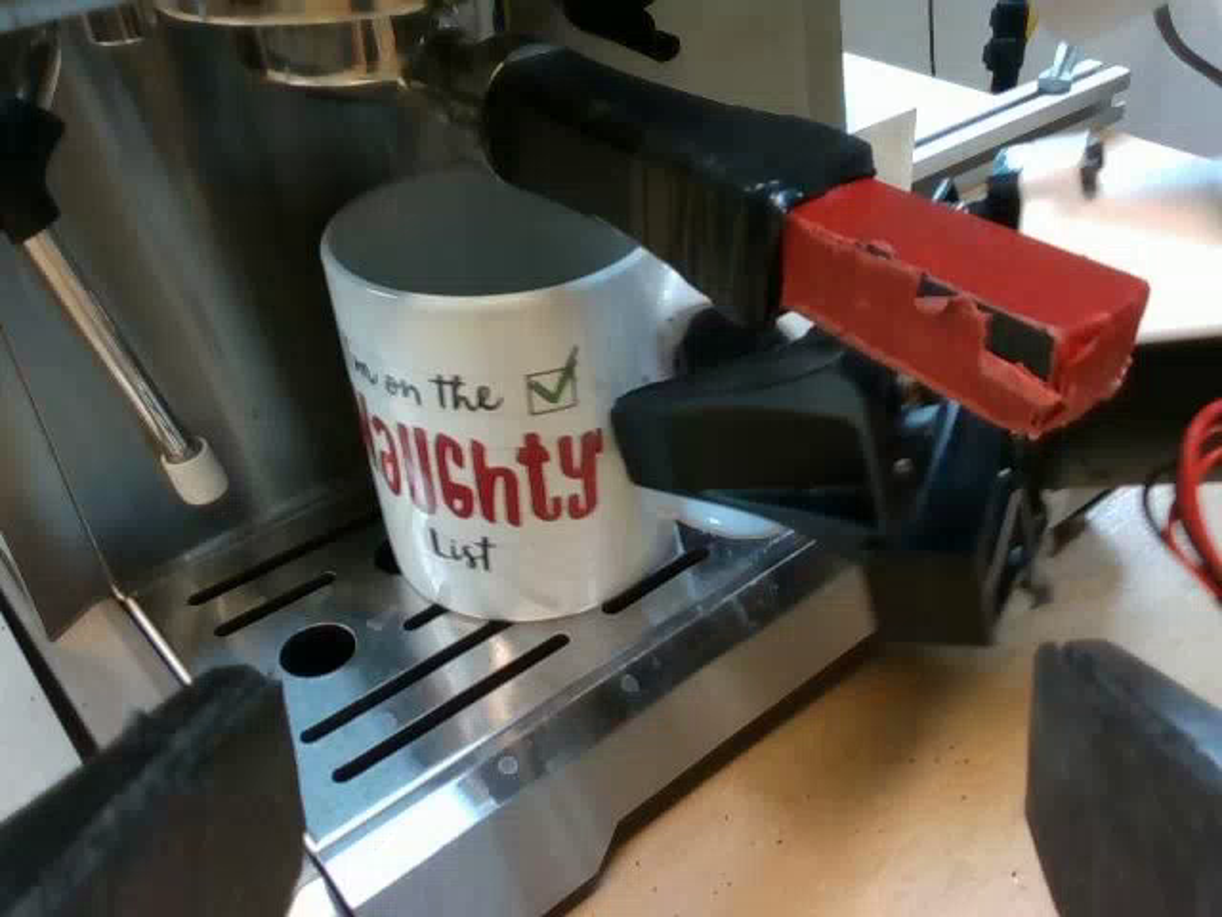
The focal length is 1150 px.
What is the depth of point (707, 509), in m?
0.312
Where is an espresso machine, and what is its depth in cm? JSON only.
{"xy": [193, 526], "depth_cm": 32.8}
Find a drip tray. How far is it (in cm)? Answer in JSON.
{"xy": [478, 755], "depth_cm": 27.2}
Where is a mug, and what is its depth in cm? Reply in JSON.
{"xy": [499, 316], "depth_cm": 25.2}
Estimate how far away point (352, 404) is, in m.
0.343
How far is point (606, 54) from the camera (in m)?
0.312
